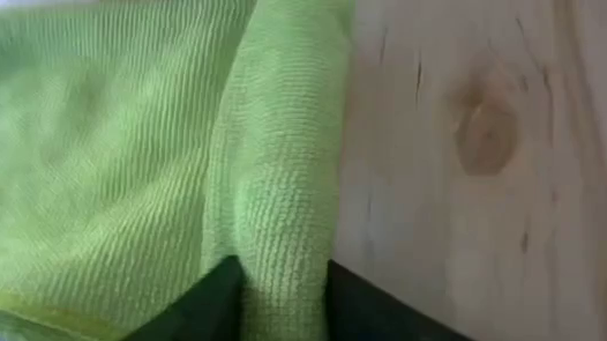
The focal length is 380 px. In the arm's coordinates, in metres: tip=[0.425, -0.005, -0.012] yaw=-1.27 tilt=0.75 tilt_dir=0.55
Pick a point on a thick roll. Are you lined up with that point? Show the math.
Thick roll: pixel (275, 198)
Spot straight below the gripper: (284, 277)
Offset right in the picture ≈ 0.001 m
Offset up in the picture ≈ 0.016 m
Picture right, in the arm's axes = (cos(yaw), sin(yaw)) = (cos(-1.27), sin(-1.27)) = (0.296, -0.955)
Picture up, in the arm's axes = (-sin(yaw), cos(yaw)) = (0.955, 0.296)
Move = offset right · picture right + offset up · picture up = 0.001 · (0.296, -0.955) + 0.016 · (0.955, 0.296) = (0.016, 0.004) m
Goal = tip + move = (0.425, -0.005) + (0.016, 0.004) = (0.441, -0.001) m
Length of the move = √(0.016² + 0.004²) = 0.016 m
Lined up (within 0.02 m)? 0.016 < 0.02, so yes
